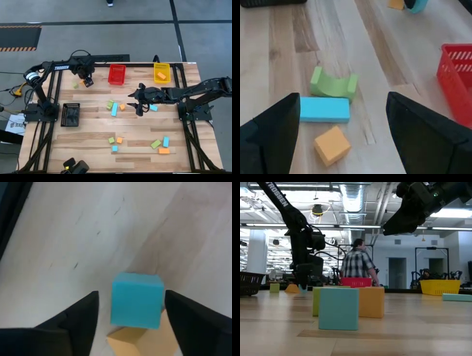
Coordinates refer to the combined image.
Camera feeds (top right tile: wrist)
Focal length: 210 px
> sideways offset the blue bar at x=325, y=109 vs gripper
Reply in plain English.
0.4 inches to the left to line up with the blue bar at x=325, y=109.
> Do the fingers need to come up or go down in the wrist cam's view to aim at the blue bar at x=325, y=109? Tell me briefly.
Down, in the image.
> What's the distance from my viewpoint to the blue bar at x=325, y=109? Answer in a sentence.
I'd say 10.6 inches.
